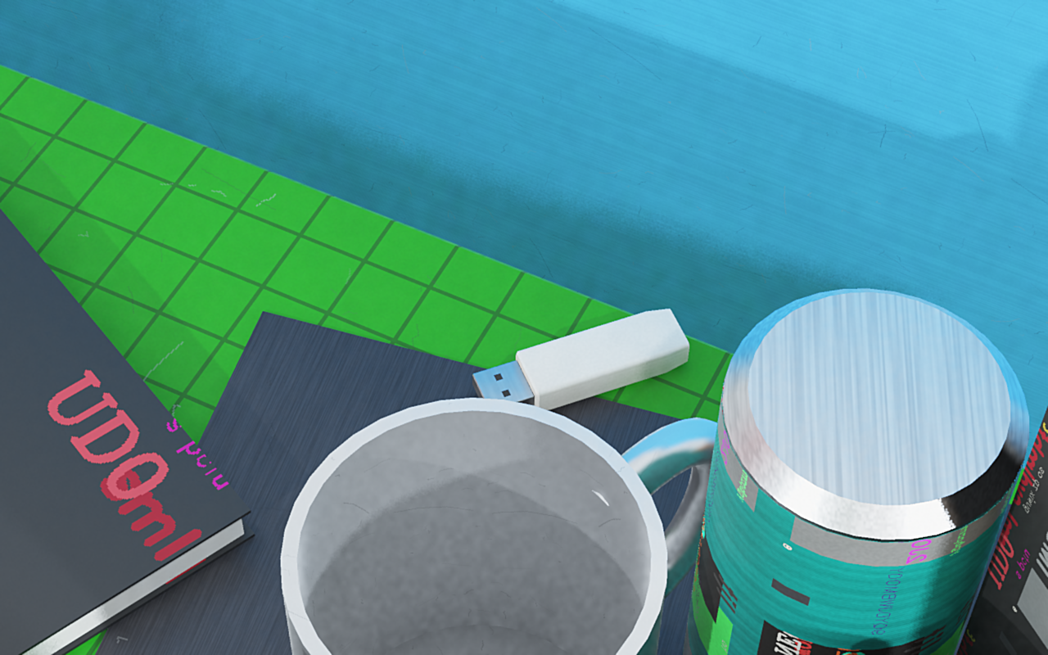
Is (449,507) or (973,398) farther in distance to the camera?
(449,507)

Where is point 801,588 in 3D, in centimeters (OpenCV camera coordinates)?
(4.9, 4.5, 36.7)

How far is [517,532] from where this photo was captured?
446 millimetres

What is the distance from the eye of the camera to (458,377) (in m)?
0.527

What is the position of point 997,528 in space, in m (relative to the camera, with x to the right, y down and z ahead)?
(0.083, 0.035, 0.368)

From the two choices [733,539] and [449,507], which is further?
[449,507]

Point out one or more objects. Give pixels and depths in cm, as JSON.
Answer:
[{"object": "USB stick", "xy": [588, 362], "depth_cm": 51.9}]

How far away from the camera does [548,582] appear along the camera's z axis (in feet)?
1.502

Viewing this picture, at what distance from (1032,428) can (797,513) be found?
0.466m

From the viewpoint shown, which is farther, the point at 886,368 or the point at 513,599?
the point at 513,599

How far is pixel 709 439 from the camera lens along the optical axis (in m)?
0.428

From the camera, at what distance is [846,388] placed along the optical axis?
36.2 centimetres

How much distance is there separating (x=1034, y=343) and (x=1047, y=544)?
0.414 m

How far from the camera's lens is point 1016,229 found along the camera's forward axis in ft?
2.361

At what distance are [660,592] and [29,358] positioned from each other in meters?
0.198

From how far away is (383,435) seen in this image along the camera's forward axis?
409mm

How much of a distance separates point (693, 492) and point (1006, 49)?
0.883 feet

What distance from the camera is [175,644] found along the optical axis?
0.481 metres
